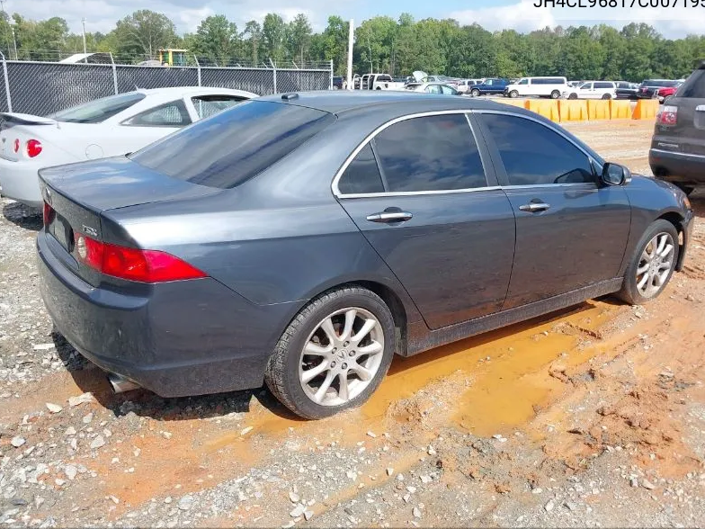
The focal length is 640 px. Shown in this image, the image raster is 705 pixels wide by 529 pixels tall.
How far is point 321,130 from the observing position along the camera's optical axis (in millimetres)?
3380

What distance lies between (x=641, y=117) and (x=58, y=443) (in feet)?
96.1

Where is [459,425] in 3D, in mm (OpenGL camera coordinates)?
(583, -876, -3470)

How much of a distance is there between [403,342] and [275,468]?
1.05m

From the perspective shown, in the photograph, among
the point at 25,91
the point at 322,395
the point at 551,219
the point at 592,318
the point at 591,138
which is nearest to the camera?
the point at 322,395

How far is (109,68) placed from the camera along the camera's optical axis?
583 inches

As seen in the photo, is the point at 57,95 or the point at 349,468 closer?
the point at 349,468

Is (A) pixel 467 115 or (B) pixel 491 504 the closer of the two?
(B) pixel 491 504

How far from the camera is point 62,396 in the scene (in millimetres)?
3605

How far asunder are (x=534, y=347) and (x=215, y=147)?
254 cm

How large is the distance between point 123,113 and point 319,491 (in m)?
5.77

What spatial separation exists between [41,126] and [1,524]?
17.3 feet

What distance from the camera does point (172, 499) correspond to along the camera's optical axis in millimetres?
2808

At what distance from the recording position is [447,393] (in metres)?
3.80

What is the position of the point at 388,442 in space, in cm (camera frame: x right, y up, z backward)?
(18, -91, -329)

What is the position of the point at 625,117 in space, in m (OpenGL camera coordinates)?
(11.84, 6.38, -27.61)

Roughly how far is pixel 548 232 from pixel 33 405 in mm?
3214

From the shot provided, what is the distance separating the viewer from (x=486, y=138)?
12.9ft

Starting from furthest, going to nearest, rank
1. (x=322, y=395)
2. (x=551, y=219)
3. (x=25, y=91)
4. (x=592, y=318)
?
1. (x=25, y=91)
2. (x=592, y=318)
3. (x=551, y=219)
4. (x=322, y=395)

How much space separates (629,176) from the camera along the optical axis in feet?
15.2

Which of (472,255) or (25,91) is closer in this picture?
(472,255)

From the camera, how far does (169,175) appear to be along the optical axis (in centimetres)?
344

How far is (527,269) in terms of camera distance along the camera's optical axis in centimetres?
405
